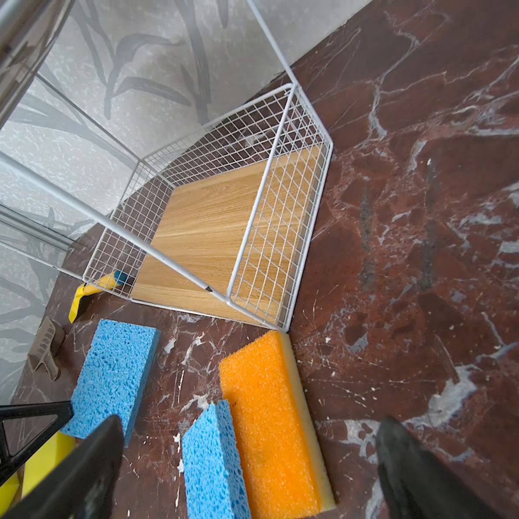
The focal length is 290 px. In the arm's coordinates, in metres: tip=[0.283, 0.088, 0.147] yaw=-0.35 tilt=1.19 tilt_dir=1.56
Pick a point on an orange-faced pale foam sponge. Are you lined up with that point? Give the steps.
Orange-faced pale foam sponge: at (284, 471)
Where the gripper would land if lowered straight down: (385, 449)
Gap right in the picture ≈ -0.061 m
Gap up in the picture ≈ -0.010 m
Picture right, in the arm's axes = (cos(yaw), sin(yaw)) = (cos(-0.35), sin(-0.35)) = (0.939, -0.343)
Picture up, in the arm's axes = (-sin(yaw), cos(yaw)) = (0.343, 0.939)
Move = gap right · picture right + gap up · picture up = -0.061 · (0.939, -0.343) + (-0.010) · (0.343, 0.939) = (-0.061, 0.012) m
Goal = tip + move = (0.283, 0.088) + (-0.061, 0.012) = (0.222, 0.100) m
Distance to move = √((-0.061)² + 0.012²) = 0.062 m
Lined up (within 0.02 m)? 0.062 ≥ 0.02, so no
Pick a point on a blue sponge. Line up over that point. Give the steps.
Blue sponge: at (108, 392)
Where the gripper would land if lowered straight down: (385, 449)
Gap right in the picture ≈ -0.276 m
Gap up in the picture ≈ 0.062 m
Picture right, in the arm's axes = (cos(yaw), sin(yaw)) = (cos(-0.35), sin(-0.35)) = (0.939, -0.343)
Picture up, in the arm's axes = (-sin(yaw), cos(yaw)) = (0.343, 0.939)
Move = gap right · picture right + gap up · picture up = -0.276 · (0.939, -0.343) + 0.062 · (0.343, 0.939) = (-0.238, 0.153) m
Goal = tip + move = (0.283, 0.088) + (-0.238, 0.153) = (0.045, 0.241) m
Distance to move = √((-0.238)² + 0.153²) = 0.283 m
Lined up before the move (within 0.02 m)? 0.283 ≥ 0.02, so no
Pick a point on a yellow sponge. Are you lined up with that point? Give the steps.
Yellow sponge: at (59, 446)
Where the gripper would land if lowered straight down: (385, 449)
Gap right in the picture ≈ -0.420 m
Gap up in the picture ≈ 0.020 m
Picture right, in the arm's axes = (cos(yaw), sin(yaw)) = (cos(-0.35), sin(-0.35)) = (0.939, -0.343)
Picture up, in the arm's axes = (-sin(yaw), cos(yaw)) = (0.343, 0.939)
Move = gap right · picture right + gap up · picture up = -0.420 · (0.939, -0.343) + 0.020 · (0.343, 0.939) = (-0.388, 0.163) m
Goal = tip + move = (0.283, 0.088) + (-0.388, 0.163) = (-0.105, 0.251) m
Distance to move = √((-0.388)² + 0.163²) = 0.421 m
Lined up (within 0.02 m)? 0.421 ≥ 0.02, so no
